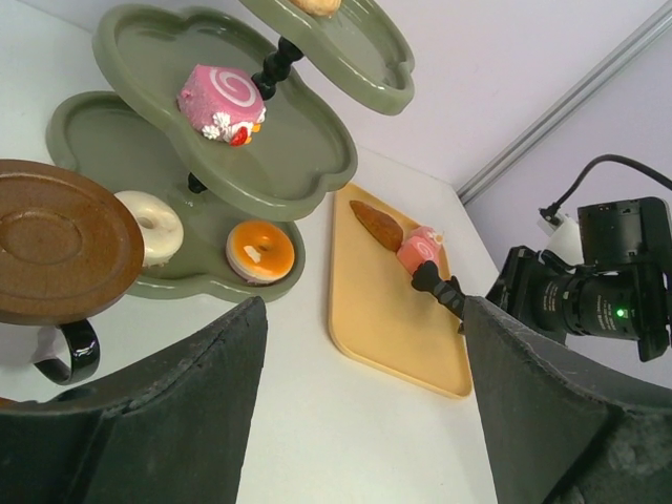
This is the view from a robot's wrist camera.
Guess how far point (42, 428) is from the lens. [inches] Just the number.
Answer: 1.9
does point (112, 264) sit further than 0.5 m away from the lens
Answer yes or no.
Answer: No
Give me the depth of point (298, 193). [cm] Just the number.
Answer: 38.4
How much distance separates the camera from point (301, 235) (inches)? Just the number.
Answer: 22.5
